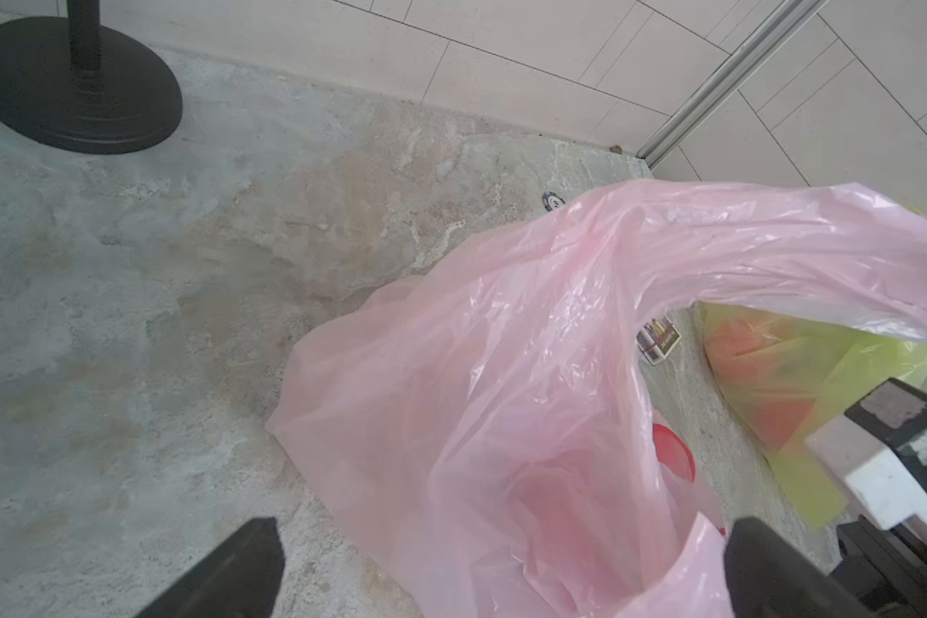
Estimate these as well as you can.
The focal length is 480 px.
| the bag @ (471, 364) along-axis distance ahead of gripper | 8.5 cm |
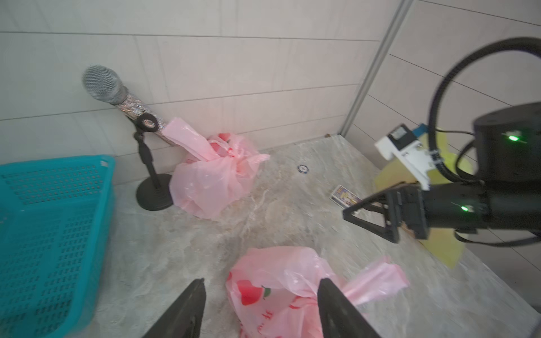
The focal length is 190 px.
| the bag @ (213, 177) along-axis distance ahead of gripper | 31.9 cm |
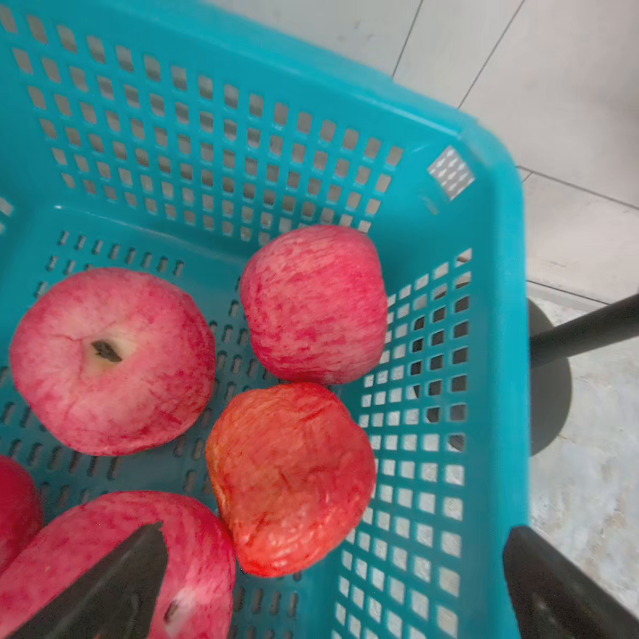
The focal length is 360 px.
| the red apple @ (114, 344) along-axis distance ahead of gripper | 5.0 cm |
